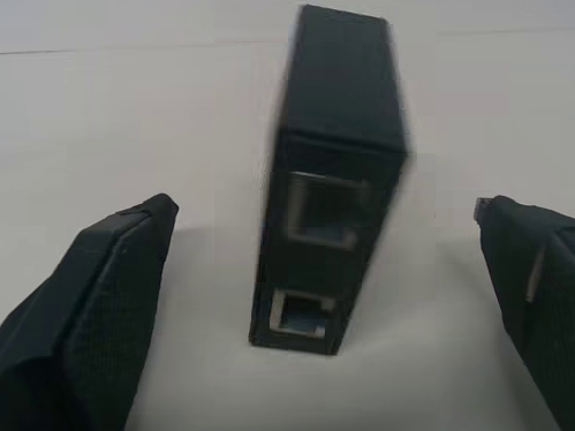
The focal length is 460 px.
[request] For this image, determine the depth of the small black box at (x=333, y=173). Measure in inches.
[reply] about 2.8 in
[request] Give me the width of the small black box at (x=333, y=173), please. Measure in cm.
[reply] about 2.0 cm
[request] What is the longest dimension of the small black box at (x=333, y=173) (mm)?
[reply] about 73 mm
